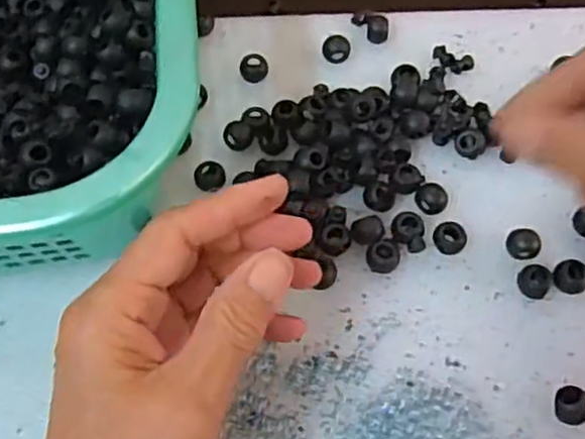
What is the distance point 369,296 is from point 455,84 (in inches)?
5.25

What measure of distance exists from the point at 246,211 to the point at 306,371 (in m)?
0.09

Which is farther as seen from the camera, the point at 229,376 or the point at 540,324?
the point at 540,324

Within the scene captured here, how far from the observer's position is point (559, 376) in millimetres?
319

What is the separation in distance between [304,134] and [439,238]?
8.6 cm

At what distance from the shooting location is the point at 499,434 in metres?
0.31

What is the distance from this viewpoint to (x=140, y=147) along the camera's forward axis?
10.20 inches

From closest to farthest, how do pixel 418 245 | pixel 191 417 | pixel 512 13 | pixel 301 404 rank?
pixel 191 417 → pixel 301 404 → pixel 418 245 → pixel 512 13

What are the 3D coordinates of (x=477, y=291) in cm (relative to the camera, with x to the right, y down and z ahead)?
(8.7, 3.3, 33.9)

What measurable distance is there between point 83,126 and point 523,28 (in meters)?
0.25

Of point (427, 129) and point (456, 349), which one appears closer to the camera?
point (456, 349)

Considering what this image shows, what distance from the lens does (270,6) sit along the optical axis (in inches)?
17.12

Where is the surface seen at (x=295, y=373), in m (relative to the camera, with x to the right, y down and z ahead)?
(0.001, 0.068, 0.319)

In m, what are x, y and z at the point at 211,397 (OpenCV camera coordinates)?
(-0.026, 0.056, 0.229)

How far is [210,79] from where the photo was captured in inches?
15.78

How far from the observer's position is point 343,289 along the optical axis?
341 millimetres

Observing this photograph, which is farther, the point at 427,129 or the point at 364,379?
the point at 427,129

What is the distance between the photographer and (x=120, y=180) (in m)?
0.25

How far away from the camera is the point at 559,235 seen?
0.35 m

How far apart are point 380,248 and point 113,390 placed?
0.15m

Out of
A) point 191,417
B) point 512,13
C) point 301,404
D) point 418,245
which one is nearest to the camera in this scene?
point 191,417

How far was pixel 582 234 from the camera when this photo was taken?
349mm

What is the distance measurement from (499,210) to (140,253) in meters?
0.19
